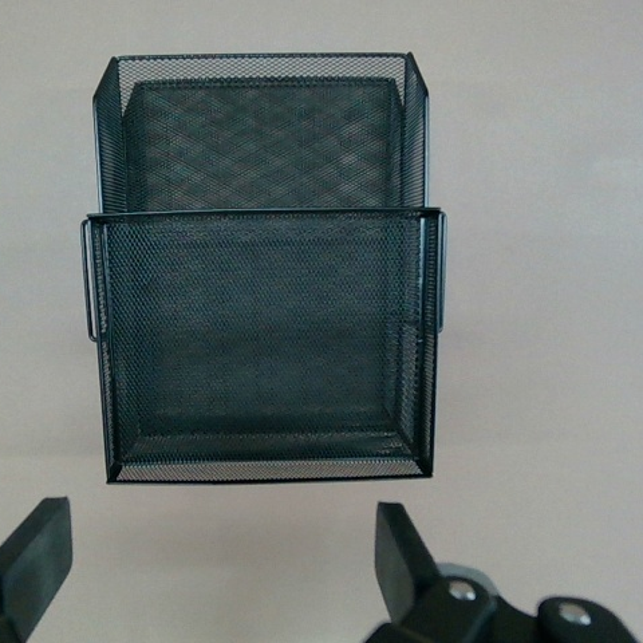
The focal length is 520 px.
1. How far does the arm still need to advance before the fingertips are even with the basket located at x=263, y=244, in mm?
Something like 360 millimetres.
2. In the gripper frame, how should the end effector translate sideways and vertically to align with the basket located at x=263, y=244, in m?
Move the gripper 0.015 metres right and 0.097 metres up.
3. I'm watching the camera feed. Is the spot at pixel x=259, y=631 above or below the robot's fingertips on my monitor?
The spot at pixel x=259, y=631 appears below the robot's fingertips in the image.
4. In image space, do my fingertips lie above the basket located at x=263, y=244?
No.
